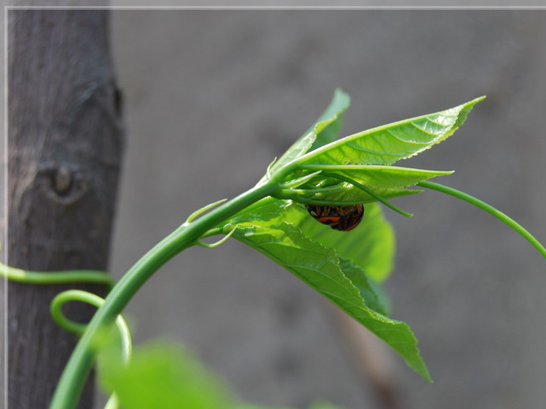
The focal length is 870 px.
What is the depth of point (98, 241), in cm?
14.3
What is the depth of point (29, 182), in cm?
13.9
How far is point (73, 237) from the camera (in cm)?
14.0
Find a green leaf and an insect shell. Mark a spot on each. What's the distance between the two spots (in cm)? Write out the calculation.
Green leaf: at (329, 283), depth ~ 10.3 cm
Insect shell: at (338, 215), depth ~ 11.6 cm
Offset in the image plane ~ 0.8 cm
Depth offset = 11.6 - 10.3 = 1.3 cm
Total distance = sqrt(offset in the image plane**2 + depth offset**2) = sqrt(0.8**2 + 1.3**2) = 1.5 cm
